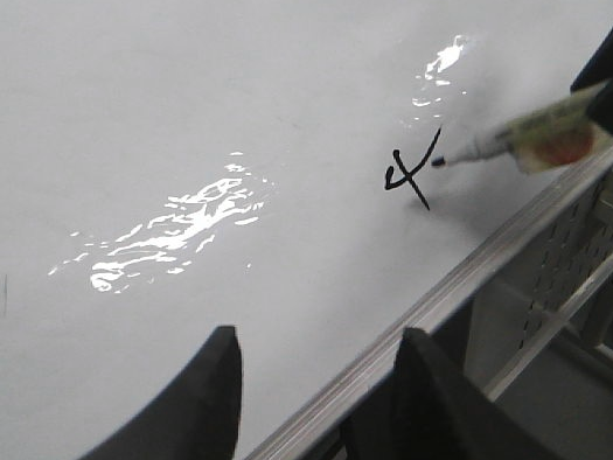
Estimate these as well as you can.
Estimate the camera's range to the spot at pixel (x=388, y=18). I need it in centimeters.
32.1
Give me the range from the camera to the spot at pixel (x=169, y=125). I need it in centimeters.
26.6
Depth estimate for the spot at pixel (x=21, y=207), please. I need it in centimeters.
23.9
What depth would a depth sensor at the camera report for the spot at pixel (x=2, y=72)? I need it in centimeters.
23.5
Find the depth of the spot at pixel (x=30, y=158). I need it in centimeters.
24.1
What's the z-distance of the spot at pixel (x=139, y=359) from the camera? I need it in centimeters.
26.0
Looking at this photo, what's the depth of the spot at pixel (x=155, y=360)? I need it in centimeters.
26.3
